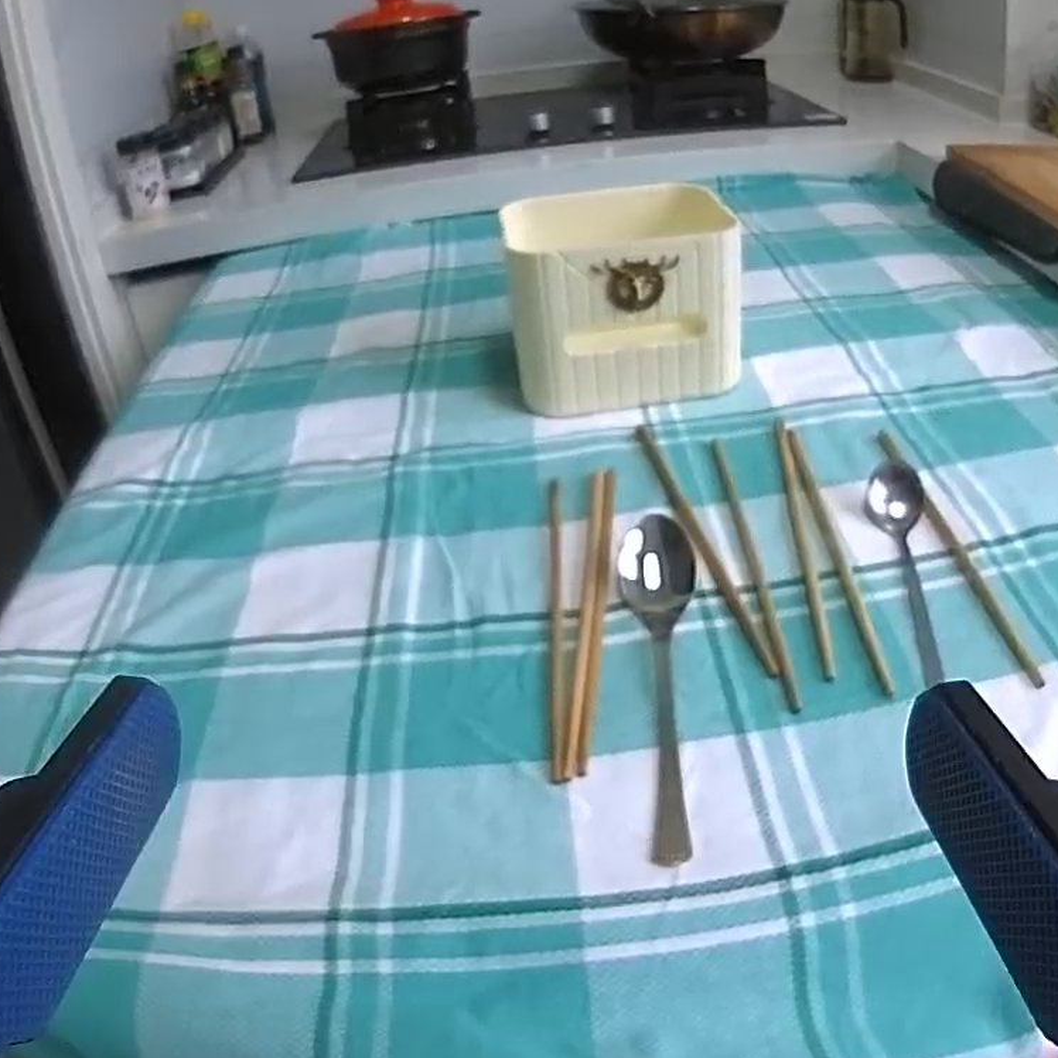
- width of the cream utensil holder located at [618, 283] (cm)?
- about 15.5 cm
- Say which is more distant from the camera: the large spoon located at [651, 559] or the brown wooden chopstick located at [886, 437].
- the brown wooden chopstick
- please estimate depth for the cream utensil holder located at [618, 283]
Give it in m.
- about 0.564 m
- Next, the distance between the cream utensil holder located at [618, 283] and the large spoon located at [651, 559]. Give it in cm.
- about 19.3 cm
